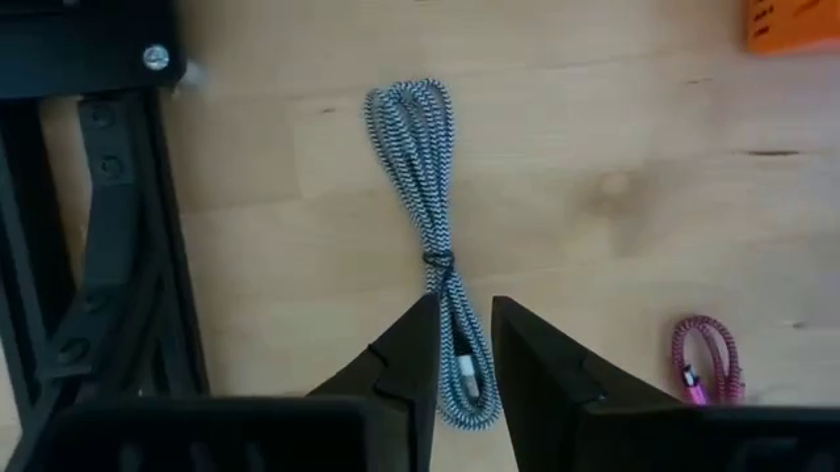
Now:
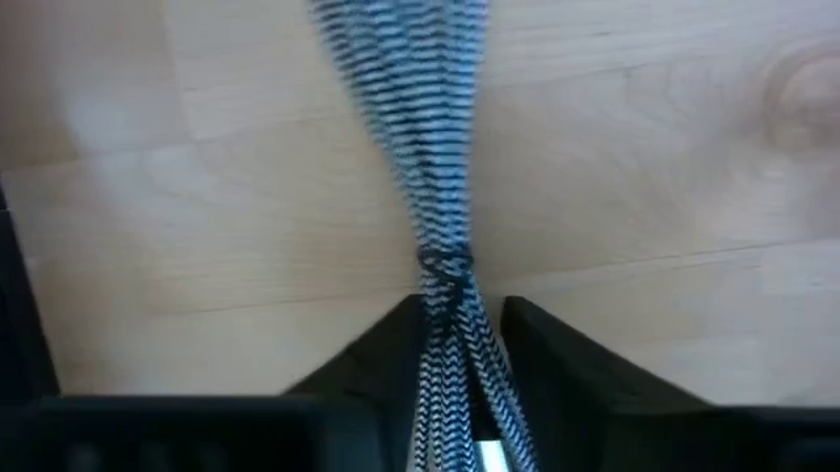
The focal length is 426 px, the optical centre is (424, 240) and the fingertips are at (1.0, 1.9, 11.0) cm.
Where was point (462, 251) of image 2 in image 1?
[449, 253]
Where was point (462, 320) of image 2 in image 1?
[450, 289]
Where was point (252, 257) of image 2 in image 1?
[327, 265]
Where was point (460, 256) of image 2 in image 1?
[448, 256]
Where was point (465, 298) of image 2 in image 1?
[451, 277]
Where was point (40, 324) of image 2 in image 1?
[195, 305]
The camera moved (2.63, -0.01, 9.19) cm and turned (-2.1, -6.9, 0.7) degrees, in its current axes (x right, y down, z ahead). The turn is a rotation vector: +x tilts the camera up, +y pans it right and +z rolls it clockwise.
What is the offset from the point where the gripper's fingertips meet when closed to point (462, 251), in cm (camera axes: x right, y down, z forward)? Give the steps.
Same point in image 1: (449, 253)
Lens distortion: small
Corrected for the turn = (449, 253) rotated by (2.1, 6.9, -0.7) degrees = (501, 237)
Disparity in x = 501 - 462 = 39 px
Pixels from centre = 501 - 424 = 77 px
Depth = (focal length * move right - pixels from centre * move ahead) / disparity = (426 * 2.63 - 77 * 9.19) / 39 = (1120.38 - 707.63) / 39 = 412.75 / 39 = 10.6 cm
Right of the camera = (x - centre x) * depth / focal length = (462 - 424) * 10.6 / 426 = 0.9 cm
Down from the camera = (y - centre y) * depth / focal length = (251 - 240) * 10.6 / 426 = 0.3 cm
Offset = (right, down, depth) - fingertips = (0.9, 0.3, 10.6) - (1.0, 1.9, 11.0) = (-0.1, -1.6, -0.4) cm
Between the fingers? maybe
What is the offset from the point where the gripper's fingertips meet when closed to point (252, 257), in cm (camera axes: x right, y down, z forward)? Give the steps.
Same point in image 1: (327, 265)
Lens distortion: small
Corrected for the turn = (327, 265) rotated by (2.1, 6.9, -0.7) degrees = (380, 250)
Disparity in x = 380 - 252 = 128 px
Pixels from centre = 380 - 424 = -44 px
Depth = (focal length * move right - pixels from centre * move ahead) / disparity = (426 * 2.63 - (-44) * 9.19) / 128 = (1120.38 - (-404.36)) / 128 = 1524.74 / 128 = 11.9 cm
Right of the camera = (x - centre x) * depth / focal length = (252 - 424) * 11.9 / 426 = -4.8 cm
Down from the camera = (y - centre y) * depth / focal length = (257 - 240) * 11.9 / 426 = 0.5 cm
Offset = (right, down, depth) - fingertips = (-4.8, 0.5, 11.9) - (1.0, 1.9, 11.0) = (-5.8, -1.4, 0.9) cm
Between the fingers? no
